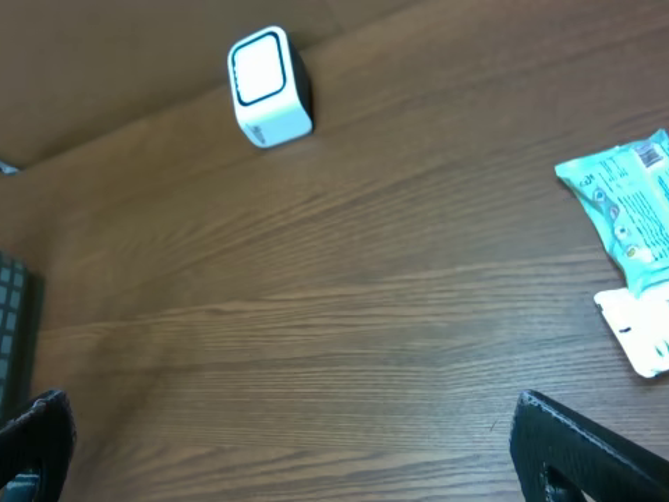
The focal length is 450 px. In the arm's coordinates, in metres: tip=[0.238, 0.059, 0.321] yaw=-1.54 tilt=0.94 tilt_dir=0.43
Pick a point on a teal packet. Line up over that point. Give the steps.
Teal packet: at (664, 232)
Spot straight below the gripper: (486, 438)
Gap right in the image ≈ 0.151 m
Gap up in the image ≈ 0.142 m
Image right, in the arm's axes = (cos(yaw), sin(yaw)) = (cos(-1.54), sin(-1.54)) = (0.031, -1.000)
Image up, in the arm's axes = (-sin(yaw), cos(yaw)) = (1.000, 0.031)
Move = gap right * image right + gap up * image up = 0.151 * (0.031, -1.000) + 0.142 * (1.000, 0.031) = (0.147, -0.147) m
Goal = tip + move = (0.238, 0.059) + (0.147, -0.147) = (0.385, -0.088) m
Distance to move = sqrt(0.147^2 + (-0.147)^2) = 0.208 m
Already lined up (within 0.02 m)? 0.208 >= 0.02, so no
